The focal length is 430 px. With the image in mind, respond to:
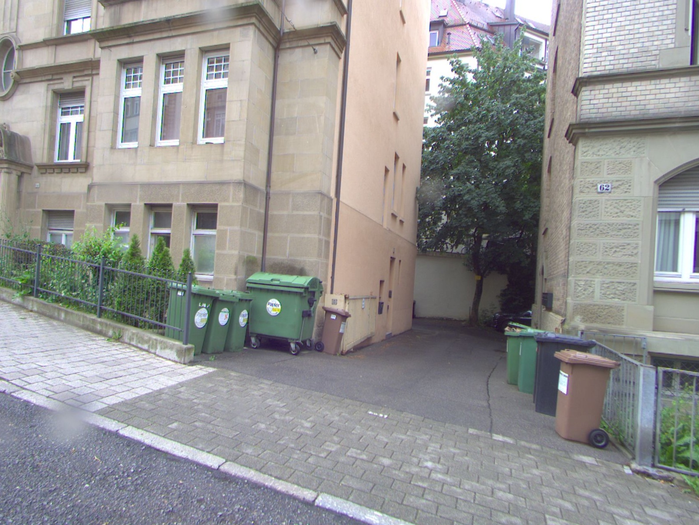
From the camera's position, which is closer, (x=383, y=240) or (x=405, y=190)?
(x=383, y=240)

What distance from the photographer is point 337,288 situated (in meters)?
10.2

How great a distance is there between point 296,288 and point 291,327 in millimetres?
727

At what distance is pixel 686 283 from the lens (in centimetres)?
725

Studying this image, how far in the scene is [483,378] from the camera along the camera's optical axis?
868 centimetres

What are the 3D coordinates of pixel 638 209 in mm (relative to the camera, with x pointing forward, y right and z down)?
(7322, 4677, -822)

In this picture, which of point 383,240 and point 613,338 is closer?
point 613,338

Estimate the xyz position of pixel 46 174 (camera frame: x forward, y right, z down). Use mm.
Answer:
(11365, -8266, -2307)

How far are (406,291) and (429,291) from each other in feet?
30.9

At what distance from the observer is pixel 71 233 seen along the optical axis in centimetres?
1125

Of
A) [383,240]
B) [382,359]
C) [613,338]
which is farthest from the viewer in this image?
[383,240]

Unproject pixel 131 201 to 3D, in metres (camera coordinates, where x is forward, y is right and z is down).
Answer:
(9.17, -4.75, -1.28)

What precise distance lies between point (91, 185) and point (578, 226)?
11.2 m

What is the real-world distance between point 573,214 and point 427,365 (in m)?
4.18

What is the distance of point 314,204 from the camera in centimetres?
898

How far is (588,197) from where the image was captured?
757 centimetres

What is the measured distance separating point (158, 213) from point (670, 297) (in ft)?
32.1

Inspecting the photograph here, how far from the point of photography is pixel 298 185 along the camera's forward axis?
30.2 feet

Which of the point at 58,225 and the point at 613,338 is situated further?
the point at 58,225

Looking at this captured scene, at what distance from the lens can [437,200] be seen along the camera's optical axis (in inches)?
737

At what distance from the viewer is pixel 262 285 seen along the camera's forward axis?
8.08 m

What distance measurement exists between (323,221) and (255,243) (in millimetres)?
1481

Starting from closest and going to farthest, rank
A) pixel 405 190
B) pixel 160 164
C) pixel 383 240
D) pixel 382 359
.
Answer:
pixel 160 164
pixel 382 359
pixel 383 240
pixel 405 190
